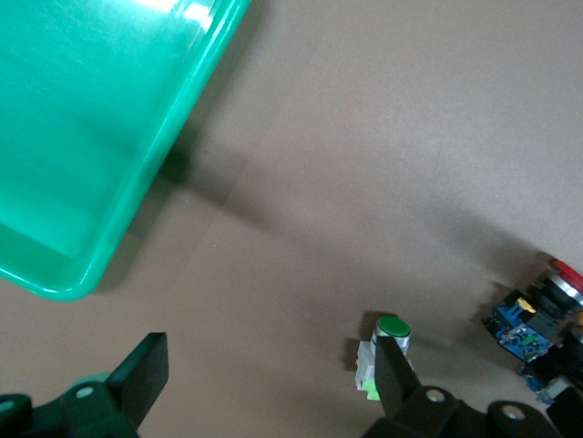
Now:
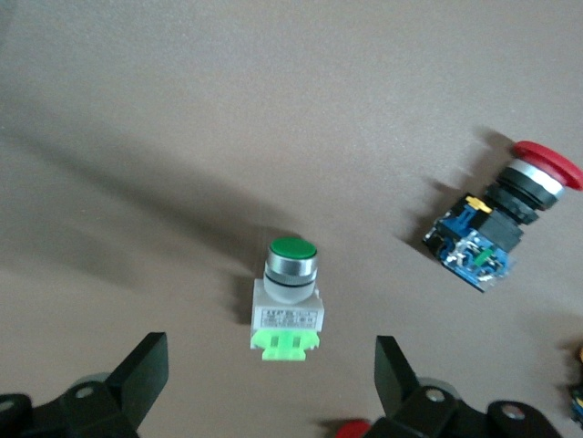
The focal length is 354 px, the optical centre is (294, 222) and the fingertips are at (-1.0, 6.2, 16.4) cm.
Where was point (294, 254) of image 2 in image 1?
[394, 332]
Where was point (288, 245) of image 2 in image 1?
[390, 324]
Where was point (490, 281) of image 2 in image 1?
[532, 355]
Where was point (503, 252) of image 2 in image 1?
[542, 337]
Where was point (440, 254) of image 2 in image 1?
[496, 334]
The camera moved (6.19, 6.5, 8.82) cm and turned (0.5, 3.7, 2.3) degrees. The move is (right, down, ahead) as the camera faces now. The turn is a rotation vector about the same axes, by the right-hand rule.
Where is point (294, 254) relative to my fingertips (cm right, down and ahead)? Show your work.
Same point in image 1: (394, 332)
Lens distortion: small
With the camera's turn undone = (394, 332) rotated by (-0.5, -3.7, -2.3) degrees = (374, 330)
Shift in x = 374 − 294 = 80 px
Pixels from centre = 374 − 294 = 80 px
Depth = (focal length × move right − pixels from centre × move ahead) / shift = (354 × 6.19 − 80 × 8.82) / 80 = (2191.26 − 705.6) / 80 = 1485.66 / 80 = 18.6 cm
Right of the camera = (x − centre x) × depth / focal length = (294 − 294) × 18.6 / 354 = 0.0 cm
Down from the camera = (y − centre y) × depth / focal length = (254 − 222) × 18.6 / 354 = 1.7 cm
Offset = (right, down, depth) − fingertips = (0.0, 1.7, 18.6) − (-1.0, 6.2, 16.4) = (1.0, -4.5, 2.2) cm
Would the fingertips close on that exact spot? no
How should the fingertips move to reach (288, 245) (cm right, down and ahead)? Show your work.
Same point in image 1: (390, 324)
Lens distortion: small
With the camera's turn undone = (390, 324) rotated by (-0.5, -3.7, -2.3) degrees = (370, 322)
Shift in x = 370 − 288 = 82 px
Pixels from centre = 370 − 294 = 76 px
Depth = (focal length × move right − pixels from centre × move ahead) / shift = (354 × 6.19 − 76 × 8.82) / 82 = (2191.26 − 670.32) / 82 = 1520.94 / 82 = 18.5 cm
Right of the camera = (x − centre x) × depth / focal length = (288 − 294) × 18.5 / 354 = -0.3 cm
Down from the camera = (y − centre y) × depth / focal length = (245 − 222) × 18.5 / 354 = 1.2 cm
Offset = (right, down, depth) − fingertips = (-0.3, 1.2, 18.5) − (-1.0, 6.2, 16.4) = (0.7, -5.0, 2.1) cm
Would the fingertips close on that exact spot? no
